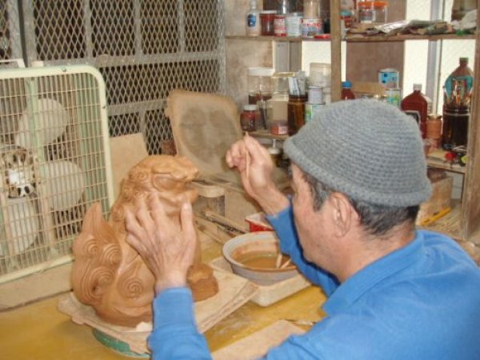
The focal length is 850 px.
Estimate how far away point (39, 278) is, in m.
2.10
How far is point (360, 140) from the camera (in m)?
1.40
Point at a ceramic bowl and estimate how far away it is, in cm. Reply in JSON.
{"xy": [257, 247], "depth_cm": 222.1}
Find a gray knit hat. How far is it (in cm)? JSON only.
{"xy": [364, 152], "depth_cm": 139.9}
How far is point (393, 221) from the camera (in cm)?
145.3
